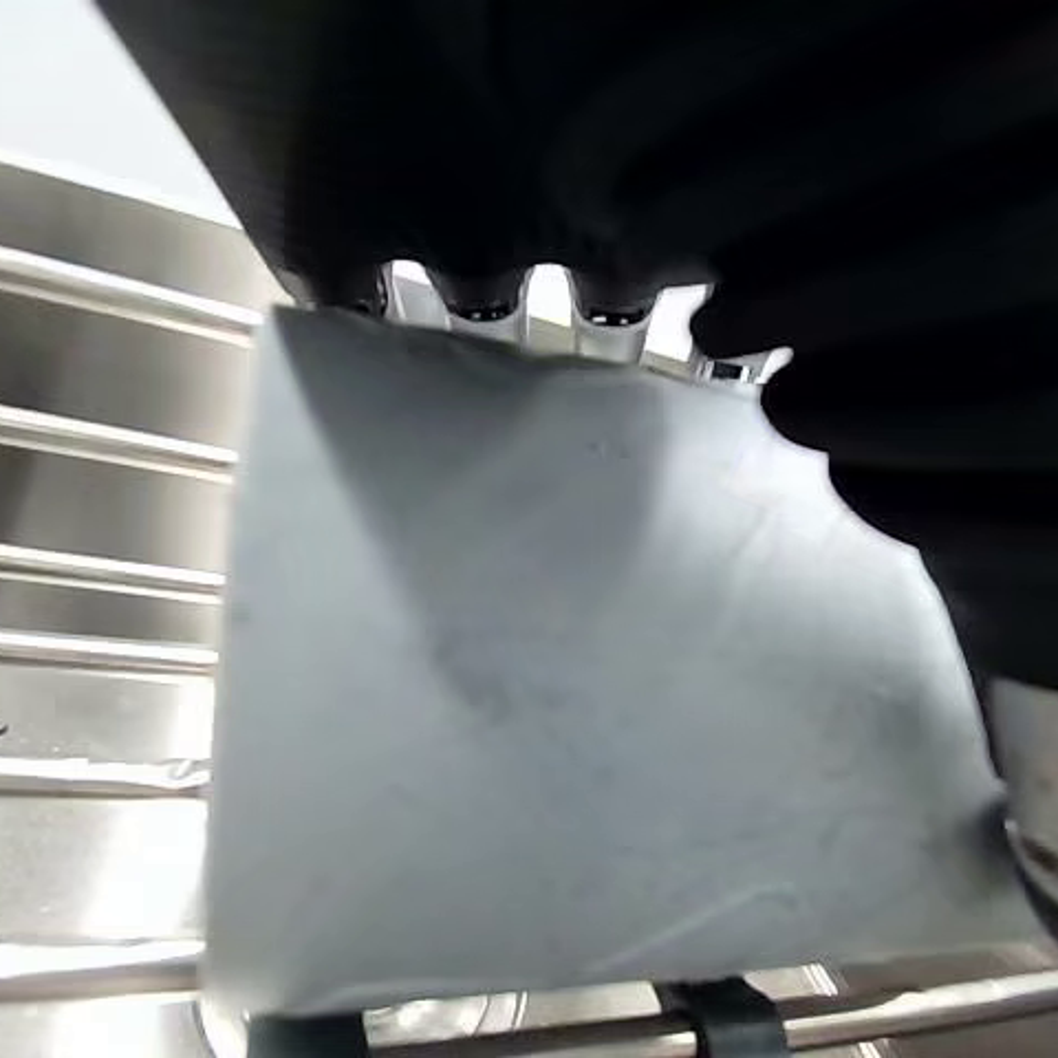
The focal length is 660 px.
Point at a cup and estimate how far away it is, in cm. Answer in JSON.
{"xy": [567, 704], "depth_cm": 7.6}
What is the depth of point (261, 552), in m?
0.071
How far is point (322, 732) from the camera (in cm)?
6.7
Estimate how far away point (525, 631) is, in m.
0.076
